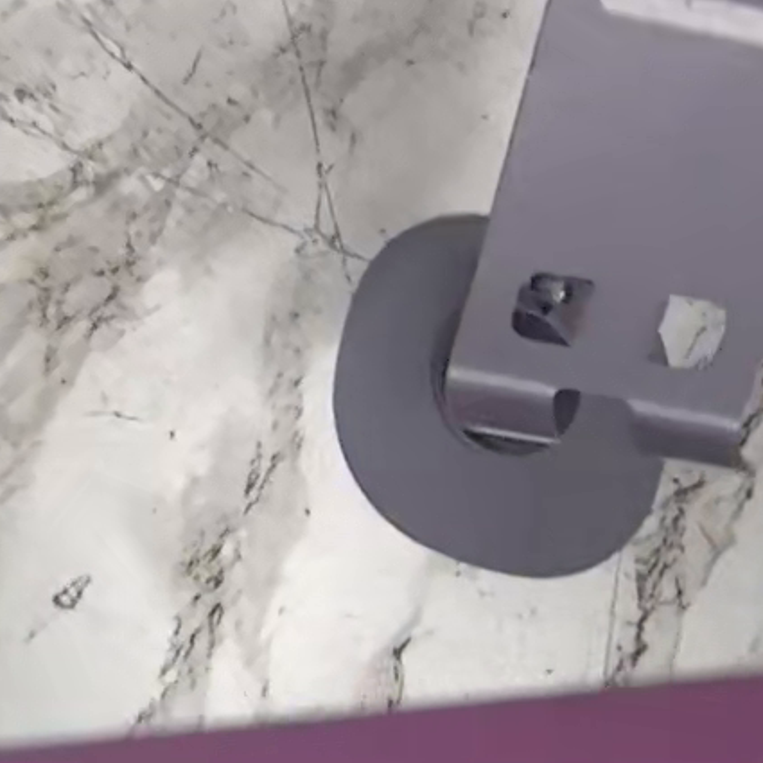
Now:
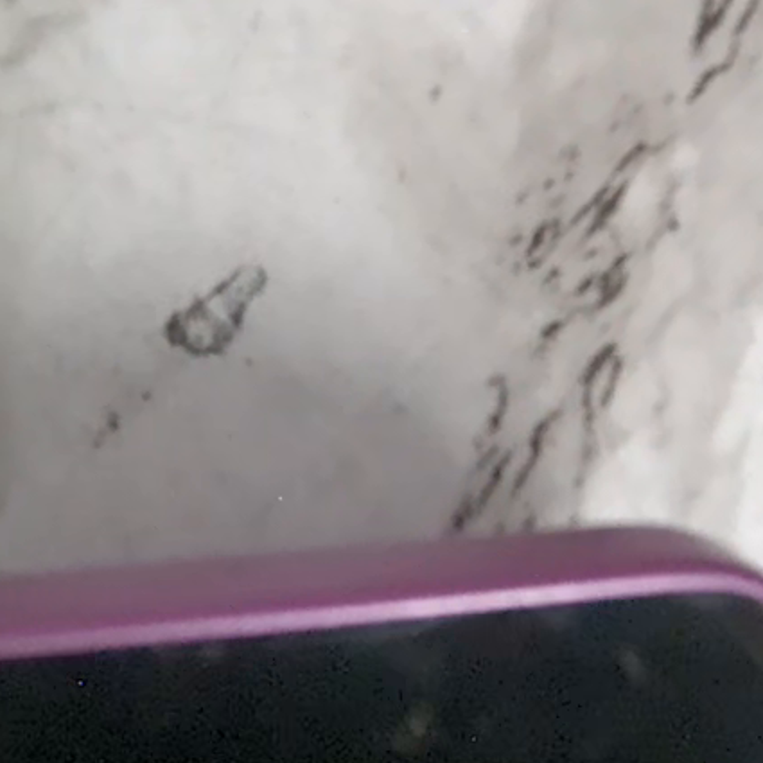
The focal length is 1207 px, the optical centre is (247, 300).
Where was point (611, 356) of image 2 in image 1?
[219, 607]
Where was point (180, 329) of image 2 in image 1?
[58, 599]
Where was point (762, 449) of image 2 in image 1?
[277, 640]
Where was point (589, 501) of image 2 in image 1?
[213, 662]
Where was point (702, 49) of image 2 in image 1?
[248, 495]
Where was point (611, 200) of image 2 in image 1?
[217, 549]
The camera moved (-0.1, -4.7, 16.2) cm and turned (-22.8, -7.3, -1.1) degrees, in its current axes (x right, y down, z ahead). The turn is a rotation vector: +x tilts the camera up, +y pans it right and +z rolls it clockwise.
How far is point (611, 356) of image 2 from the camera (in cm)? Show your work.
Match in image 1: (219, 607)
Lens distortion: small, but non-square pixels can throw off triangulation
Depth by eye ≈ 9.5 cm
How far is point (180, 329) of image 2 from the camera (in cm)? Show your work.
Match in image 1: (58, 599)
Lens distortion: small, but non-square pixels can throw off triangulation
Depth by eye ≈ 9.3 cm
